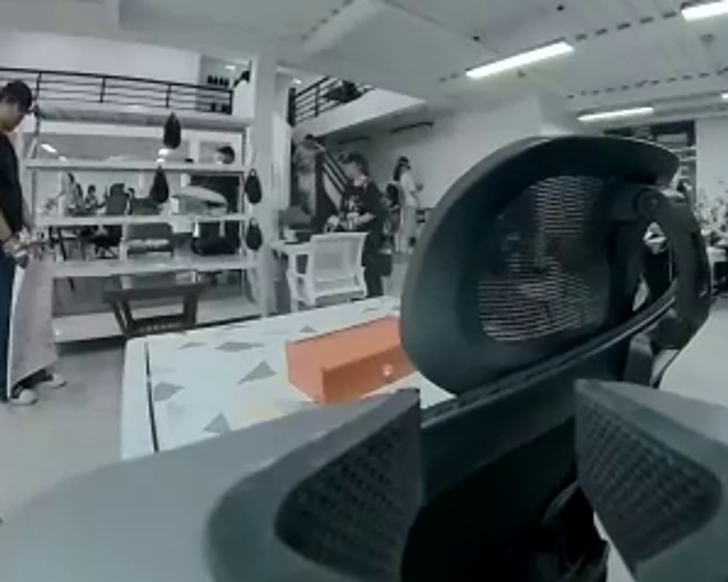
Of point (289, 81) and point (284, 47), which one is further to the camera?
point (289, 81)

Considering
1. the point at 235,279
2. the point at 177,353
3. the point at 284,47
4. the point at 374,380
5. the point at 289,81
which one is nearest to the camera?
the point at 374,380

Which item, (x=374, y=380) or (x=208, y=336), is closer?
(x=374, y=380)

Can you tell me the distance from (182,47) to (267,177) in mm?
1554

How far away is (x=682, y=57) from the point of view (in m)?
2.488

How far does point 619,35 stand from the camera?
240.3 cm

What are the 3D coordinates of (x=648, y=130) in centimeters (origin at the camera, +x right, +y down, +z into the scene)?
(374.5, -204.7, 361.9)

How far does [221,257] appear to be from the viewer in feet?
12.192

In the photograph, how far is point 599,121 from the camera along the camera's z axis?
4036 mm

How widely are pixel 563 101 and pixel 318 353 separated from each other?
16.072ft

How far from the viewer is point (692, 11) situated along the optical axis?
4.302 feet

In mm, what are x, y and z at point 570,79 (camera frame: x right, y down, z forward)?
(2541, -2679, 3672)

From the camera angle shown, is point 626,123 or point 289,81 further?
point 289,81

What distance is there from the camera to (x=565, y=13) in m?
2.298

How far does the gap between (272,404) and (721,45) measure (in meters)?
4.738

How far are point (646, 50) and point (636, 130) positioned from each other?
57.39 inches

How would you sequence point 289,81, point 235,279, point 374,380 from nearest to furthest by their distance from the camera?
1. point 374,380
2. point 235,279
3. point 289,81

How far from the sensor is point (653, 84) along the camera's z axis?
10.505 feet

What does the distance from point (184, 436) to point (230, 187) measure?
10.955ft

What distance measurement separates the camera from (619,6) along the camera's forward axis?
6.495ft

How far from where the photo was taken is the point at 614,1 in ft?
6.324

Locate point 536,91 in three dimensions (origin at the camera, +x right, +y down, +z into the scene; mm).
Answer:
(1997, -2395, 3675)

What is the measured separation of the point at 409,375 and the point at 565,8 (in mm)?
3362
